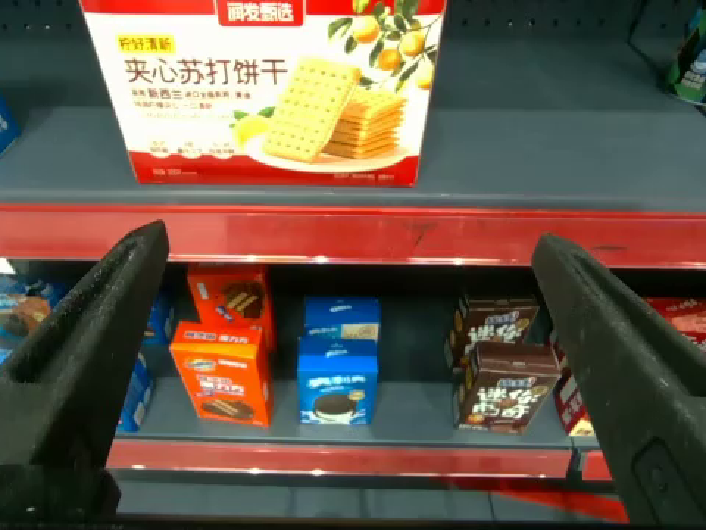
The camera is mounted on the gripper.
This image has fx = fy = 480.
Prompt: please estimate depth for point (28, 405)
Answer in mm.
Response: 71 millimeters.

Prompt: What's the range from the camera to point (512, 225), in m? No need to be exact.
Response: 0.35 meters.

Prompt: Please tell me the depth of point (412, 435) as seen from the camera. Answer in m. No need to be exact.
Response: 0.67 meters.

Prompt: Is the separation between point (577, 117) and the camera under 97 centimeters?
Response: Yep.

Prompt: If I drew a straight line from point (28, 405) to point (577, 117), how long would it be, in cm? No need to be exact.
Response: 47 centimeters.

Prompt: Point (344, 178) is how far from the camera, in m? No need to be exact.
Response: 0.35 meters.

